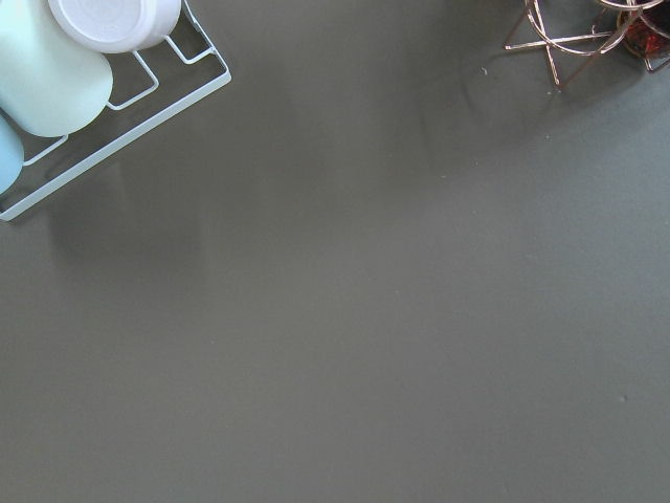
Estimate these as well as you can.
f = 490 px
Prompt: Which is nearer to the camera, would you say: the surface at 128,17 or the surface at 455,464?
Response: the surface at 128,17

Prompt: Can you tell how far the table at 335,315 is from the camera? A rough figure will do.
Response: about 40 cm

Prompt: From the camera, how far is the surface at 393,230? A rough figure will do.
Response: about 41 cm

Prompt: How far from the camera would you say the surface at 373,146 is? A rough figure will do.
Response: about 42 cm

Prompt: Now find how far the surface at 654,230 is from the surface at 394,84. A rough figure will do.
Response: about 26 cm

Prompt: Give an estimate of the distance between the surface at 128,17 and the table at 335,315. A rough figure will do.
Response: about 25 cm

Prompt: What depth does the camera see the surface at 394,84 at? A rough figure will do.
Response: about 43 cm

Prompt: Based on this photo, what's the distance between the surface at 373,146 and the surface at 455,464? A rough figure will do.
Response: about 27 cm

